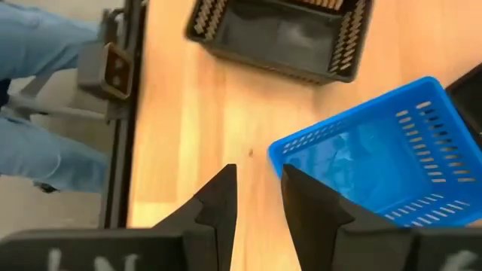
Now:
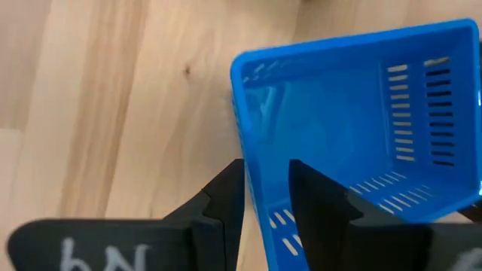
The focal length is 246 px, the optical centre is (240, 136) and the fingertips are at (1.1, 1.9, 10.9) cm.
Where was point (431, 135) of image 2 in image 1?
[446, 158]
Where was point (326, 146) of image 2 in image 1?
[363, 183]
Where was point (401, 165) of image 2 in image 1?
[438, 187]
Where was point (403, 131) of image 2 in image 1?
[425, 158]
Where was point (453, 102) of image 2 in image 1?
[447, 130]
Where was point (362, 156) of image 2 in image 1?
[401, 186]
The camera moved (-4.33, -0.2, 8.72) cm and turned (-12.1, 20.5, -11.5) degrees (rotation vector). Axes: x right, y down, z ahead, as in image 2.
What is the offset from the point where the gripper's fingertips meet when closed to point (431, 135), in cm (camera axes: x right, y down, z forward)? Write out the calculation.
Same point in image 1: (446, 158)
Lens distortion: small
Without the rotation = (446, 158) rotated by (12.1, -20.5, 11.5) degrees = (324, 132)
Shift in x = 324 − 431 = -107 px
Pixels from centre = 324 − 240 = 84 px
Depth = (focal length × move right − pixels from centre × move ahead) ÷ shift = (246 × (-4.33) − 84 × 8.72) ÷ (-107) = (-1065.18 − 732.48) ÷ (-107) = -1797.66 ÷ (-107) = 16.8 cm
Right of the camera ≈ 13.2 cm
Down from the camera ≈ -0.1 cm
Offset = (right, down, depth) − fingertips = (13.2, -0.1, 16.8) − (1.1, 1.9, 10.9) = (12.1, -2.0, 5.9) cm
If I closed now, would that point be between the fingertips? no
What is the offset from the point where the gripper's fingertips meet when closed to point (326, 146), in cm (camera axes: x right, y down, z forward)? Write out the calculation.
Same point in image 1: (363, 183)
Lens distortion: small
Without the rotation = (363, 183) rotated by (12.1, -20.5, 11.5) degrees = (260, 141)
Shift in x = 260 − 326 = -66 px
Pixels from centre = 260 − 240 = 20 px
Depth = (focal length × move right − pixels from centre × move ahead) ÷ shift = (246 × (-4.33) − 20 × 8.72) ÷ (-66) = (-1065.18 − 174.4) ÷ (-66) = -1239.58 ÷ (-66) = 18.8 cm
Right of the camera = (x − centre x) × depth ÷ focal length = (326 − 240) × 18.8 ÷ 246 = 6.6 cm
Down from the camera = (y − centre y) × depth ÷ focal length = (146 − 136) × 18.8 ÷ 246 = 0.8 cm
Offset = (right, down, depth) − fingertips = (6.6, 0.8, 18.8) − (1.1, 1.9, 10.9) = (5.5, -1.1, 7.9) cm
If I closed now, would that point be between the fingertips? no
